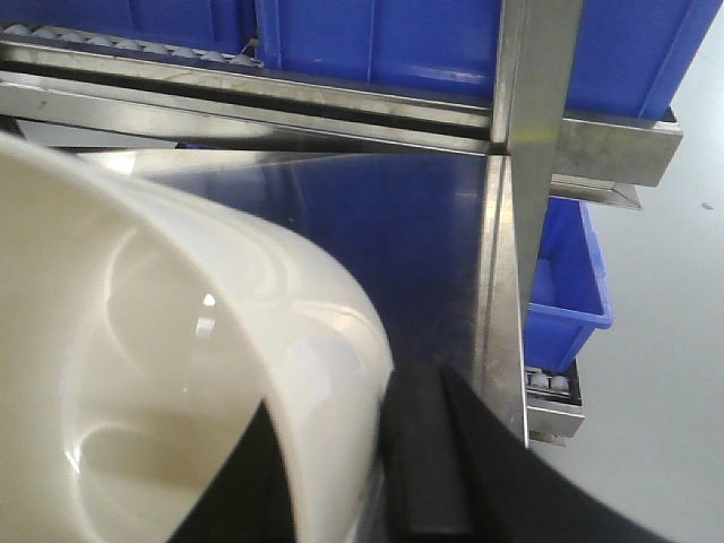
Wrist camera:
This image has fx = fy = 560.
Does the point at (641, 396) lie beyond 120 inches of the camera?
Nope.
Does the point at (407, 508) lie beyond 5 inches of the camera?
Nope.
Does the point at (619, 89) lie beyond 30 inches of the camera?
Nope.
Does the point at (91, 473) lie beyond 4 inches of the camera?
Yep.
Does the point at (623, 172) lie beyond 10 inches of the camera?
Yep.
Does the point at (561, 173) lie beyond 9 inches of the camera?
Yep.
